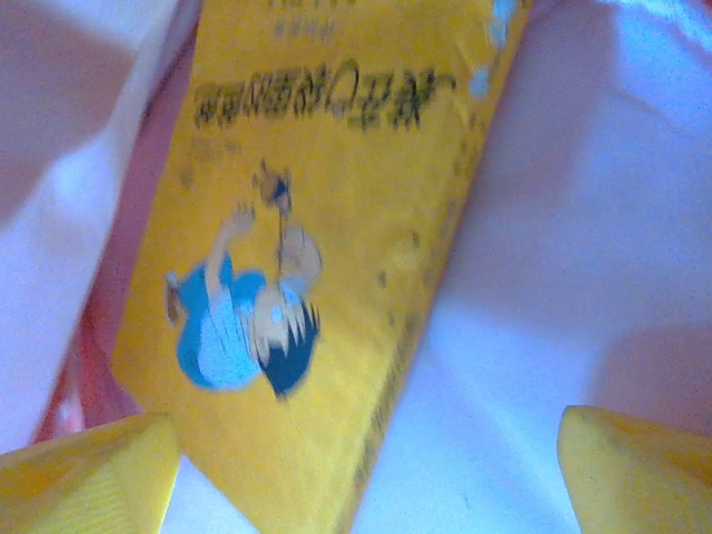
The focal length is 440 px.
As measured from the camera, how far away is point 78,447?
0.075 metres

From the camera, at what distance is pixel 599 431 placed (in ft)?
0.256

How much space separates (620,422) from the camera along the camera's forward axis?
80mm

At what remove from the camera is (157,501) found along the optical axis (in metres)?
0.086

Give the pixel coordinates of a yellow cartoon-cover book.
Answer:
(323,211)

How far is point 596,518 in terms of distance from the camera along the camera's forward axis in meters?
0.080

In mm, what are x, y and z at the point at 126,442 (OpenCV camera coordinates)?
(-41, 30, 77)

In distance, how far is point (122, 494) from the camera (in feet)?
0.244

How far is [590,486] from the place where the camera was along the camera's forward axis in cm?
8.1

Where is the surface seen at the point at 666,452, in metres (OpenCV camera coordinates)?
(0.049, 0.029, 0.069)

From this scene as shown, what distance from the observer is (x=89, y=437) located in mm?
79
